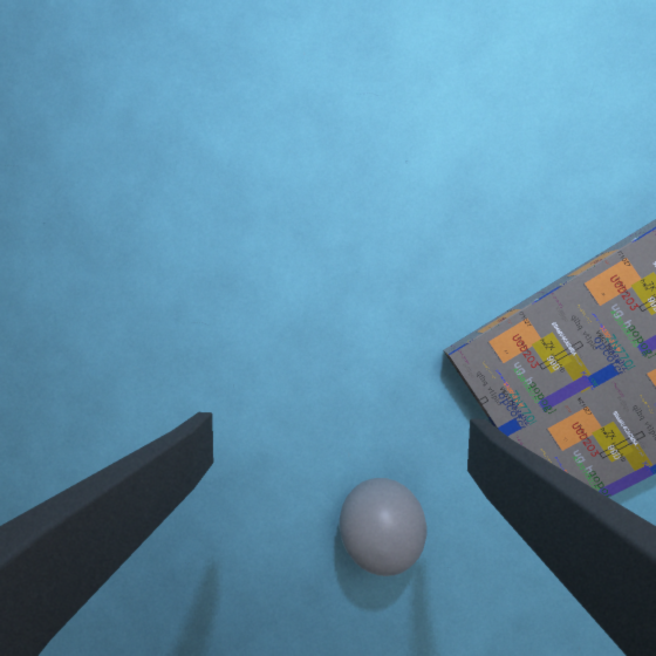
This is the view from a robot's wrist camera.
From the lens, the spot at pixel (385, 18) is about 25.1 cm away.
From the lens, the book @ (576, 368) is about 22.4 cm away.
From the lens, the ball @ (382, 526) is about 21.5 cm away.
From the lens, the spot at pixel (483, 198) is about 24.8 cm away.
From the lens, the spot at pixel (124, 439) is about 29.8 cm away.
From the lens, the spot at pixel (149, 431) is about 29.4 cm away.
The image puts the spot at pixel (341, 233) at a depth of 26.3 cm.
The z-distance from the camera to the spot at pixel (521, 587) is 25.7 cm.
